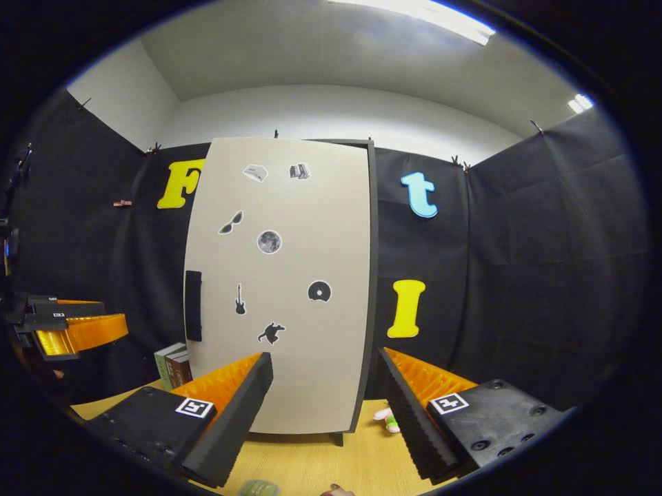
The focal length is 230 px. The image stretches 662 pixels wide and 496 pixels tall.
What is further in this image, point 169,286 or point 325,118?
point 325,118

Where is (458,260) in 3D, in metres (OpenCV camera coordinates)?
(0.548, 0.055, 0.839)

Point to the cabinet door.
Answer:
(280, 282)

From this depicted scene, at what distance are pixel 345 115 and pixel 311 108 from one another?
20.2cm

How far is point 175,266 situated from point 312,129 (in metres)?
0.986

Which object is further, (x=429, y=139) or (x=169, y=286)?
(x=429, y=139)

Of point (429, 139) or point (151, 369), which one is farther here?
point (429, 139)

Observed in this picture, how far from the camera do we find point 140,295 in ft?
2.268

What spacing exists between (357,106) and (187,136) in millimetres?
1018

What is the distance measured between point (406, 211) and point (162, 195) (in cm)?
109.2

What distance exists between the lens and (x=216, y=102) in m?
0.995

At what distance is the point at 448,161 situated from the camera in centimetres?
99.1

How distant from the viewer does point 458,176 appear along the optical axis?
0.930 metres

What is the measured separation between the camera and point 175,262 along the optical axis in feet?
2.444

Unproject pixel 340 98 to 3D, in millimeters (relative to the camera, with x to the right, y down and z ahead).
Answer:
(78, -1053, 1072)

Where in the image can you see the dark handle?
(193, 305)

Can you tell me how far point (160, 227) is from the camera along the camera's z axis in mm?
743

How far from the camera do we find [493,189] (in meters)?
0.800

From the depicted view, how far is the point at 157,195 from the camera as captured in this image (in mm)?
773
